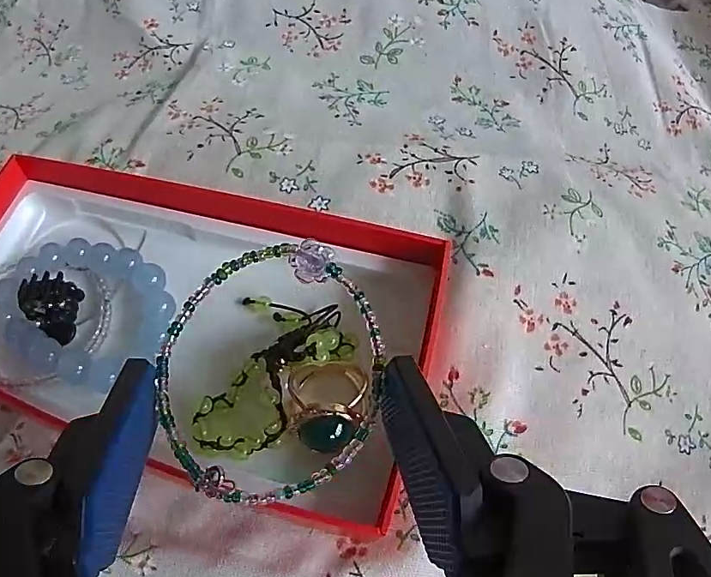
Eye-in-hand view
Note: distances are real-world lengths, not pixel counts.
How far from the point at [82, 572] is the point at [634, 177]? Tell me briefly.
=> About 29.6 cm, straight-line.
Any idea how far the black clip at [51, 303] is from the floral quilt at [442, 62]? Tell me briefly.
=> Just about 26.9 cm.
Say the depth of the floral quilt at [442, 62]. Tell me briefly.
=> It's 31.3 cm away.
